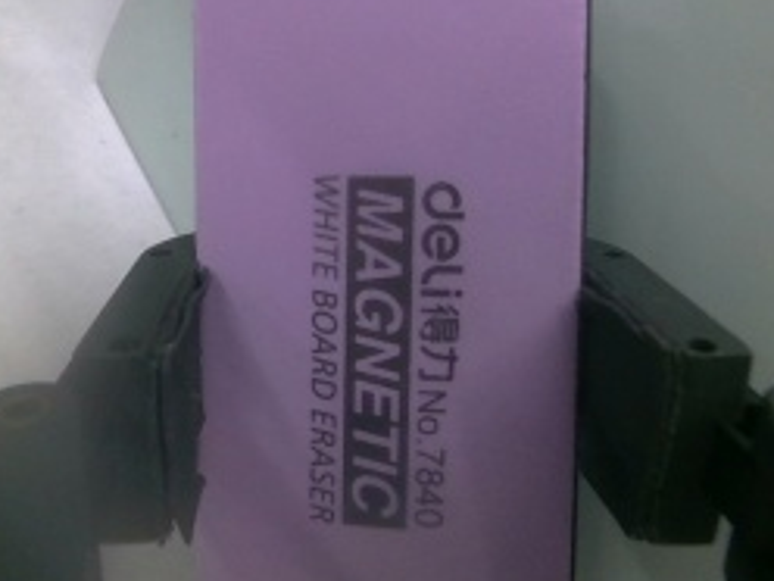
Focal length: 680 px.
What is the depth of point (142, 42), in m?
0.187
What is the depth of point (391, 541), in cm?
7.8
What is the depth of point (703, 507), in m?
0.068
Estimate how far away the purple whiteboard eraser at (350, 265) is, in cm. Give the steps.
Actual size ≈ 4.4 cm
Endpoints: (204, 265), (578, 265)
Size in the image = 578 − 204 = 374 px
Depth = focal length × actual size / size in the image = 680 × 4.4 / 374 = 8.0 cm
